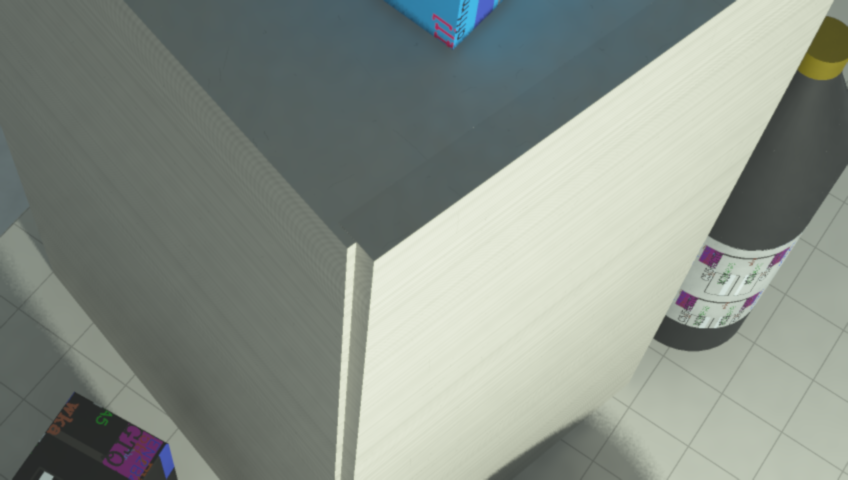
Query: Could you check which is nearer to the camera, pixel x=502, y=16 or pixel x=84, y=286?
Result: Pixel x=502, y=16.
Query: Between pixel x=483, y=476 and pixel x=426, y=475, what's closest to the camera?
Result: Pixel x=426, y=475.
Query: what is distance of pixel x=570, y=386 to the camera
Result: 84 cm.
Query: I want to know how far pixel x=181, y=399 is from the camera.
Result: 87 cm.
Query: What distance separates pixel x=84, y=286 from pixel x=570, y=386?
Result: 32 cm.
Query: Distance, pixel x=426, y=475 to pixel x=198, y=414?
Result: 17 cm.
